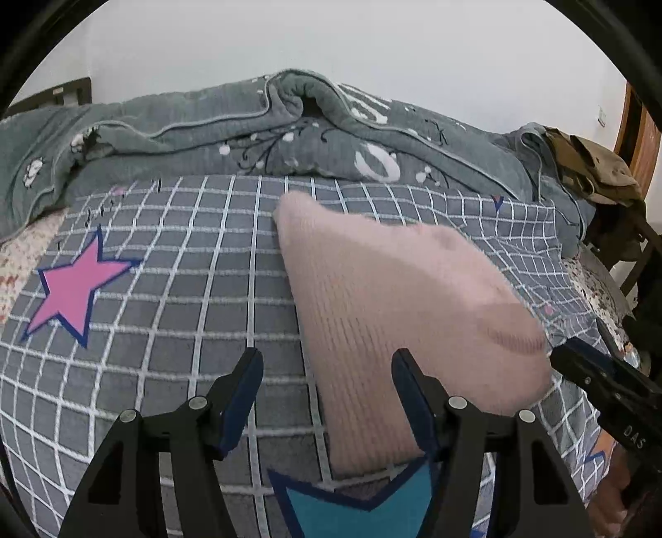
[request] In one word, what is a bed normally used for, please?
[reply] Sleeping
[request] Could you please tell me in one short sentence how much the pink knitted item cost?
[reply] I'm sorry, but the photo doesn't show its price.
[request] What is the distance between the camera and the bed at pixel (173, 298)?
[reply] about 8 inches
[request] Which of the two, pixel (161, 232) or the folded pink sweater at pixel (396, 313), is further from the camera?
[reply] pixel (161, 232)
[request] 10 inches: is pixel (404, 287) farther than that from the camera? Return a boolean.
[reply] false
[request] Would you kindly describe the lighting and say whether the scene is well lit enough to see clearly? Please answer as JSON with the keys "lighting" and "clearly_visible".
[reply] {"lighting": "soft and diffuse", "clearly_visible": true}
